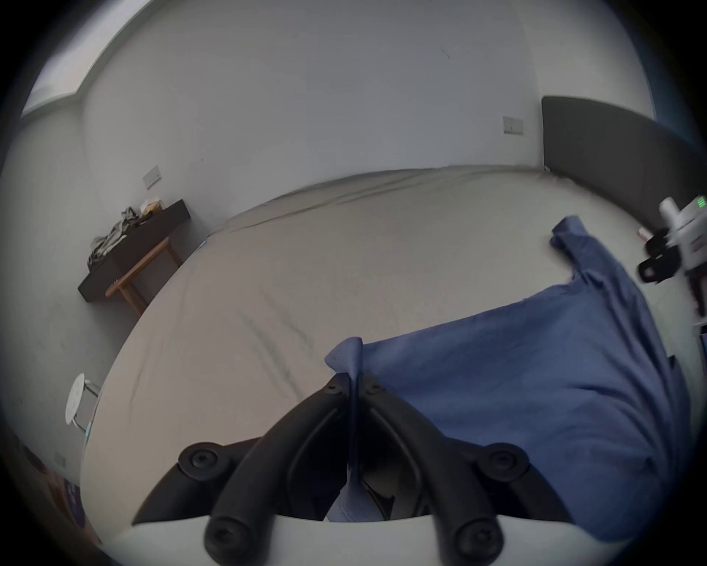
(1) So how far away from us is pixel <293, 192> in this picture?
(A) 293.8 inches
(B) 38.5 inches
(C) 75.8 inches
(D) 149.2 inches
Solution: (B)
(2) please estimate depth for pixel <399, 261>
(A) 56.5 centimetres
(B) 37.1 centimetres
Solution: (B)
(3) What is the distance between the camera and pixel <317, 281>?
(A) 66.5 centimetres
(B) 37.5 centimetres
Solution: (B)
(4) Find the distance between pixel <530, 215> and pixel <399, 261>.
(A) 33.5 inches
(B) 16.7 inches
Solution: (B)
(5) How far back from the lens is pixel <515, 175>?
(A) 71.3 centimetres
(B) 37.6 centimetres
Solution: (A)
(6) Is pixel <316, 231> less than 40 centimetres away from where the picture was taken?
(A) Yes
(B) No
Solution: (B)
